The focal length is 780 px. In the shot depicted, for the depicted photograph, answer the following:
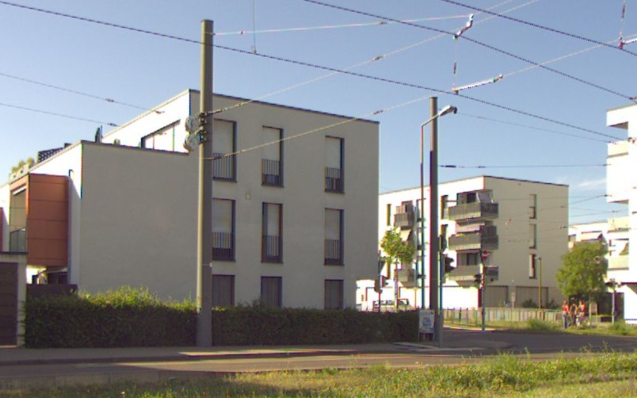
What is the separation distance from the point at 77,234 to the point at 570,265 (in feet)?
173

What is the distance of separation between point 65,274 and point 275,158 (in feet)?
32.0

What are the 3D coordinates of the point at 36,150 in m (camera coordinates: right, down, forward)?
(-12.23, -2.09, 32.93)

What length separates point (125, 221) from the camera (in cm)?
2717

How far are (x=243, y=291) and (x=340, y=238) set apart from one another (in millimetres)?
5392

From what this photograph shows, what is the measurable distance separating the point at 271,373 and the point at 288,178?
1847 centimetres

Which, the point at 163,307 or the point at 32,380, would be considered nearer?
the point at 32,380

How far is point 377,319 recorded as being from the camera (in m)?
29.7

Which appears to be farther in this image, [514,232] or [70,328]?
[514,232]

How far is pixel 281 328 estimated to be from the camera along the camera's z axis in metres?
26.3

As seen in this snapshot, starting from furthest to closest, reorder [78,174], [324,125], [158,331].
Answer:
[324,125] > [78,174] > [158,331]

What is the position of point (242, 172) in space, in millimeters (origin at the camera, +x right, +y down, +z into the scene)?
(-3022, -983, 30496)

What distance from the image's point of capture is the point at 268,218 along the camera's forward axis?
31338 mm

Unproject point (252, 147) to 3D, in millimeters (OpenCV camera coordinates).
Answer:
(-2677, -1919, 30906)

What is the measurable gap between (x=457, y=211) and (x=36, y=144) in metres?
52.6

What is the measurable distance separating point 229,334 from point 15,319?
704cm

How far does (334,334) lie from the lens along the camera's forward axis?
91.2 feet

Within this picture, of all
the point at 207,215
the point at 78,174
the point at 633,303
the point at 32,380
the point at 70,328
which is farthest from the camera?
the point at 633,303

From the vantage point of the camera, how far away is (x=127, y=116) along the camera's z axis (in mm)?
34015

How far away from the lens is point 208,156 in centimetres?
2969

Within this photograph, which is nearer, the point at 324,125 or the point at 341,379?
the point at 341,379

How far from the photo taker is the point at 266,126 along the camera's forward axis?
3161cm

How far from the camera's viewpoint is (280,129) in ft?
105
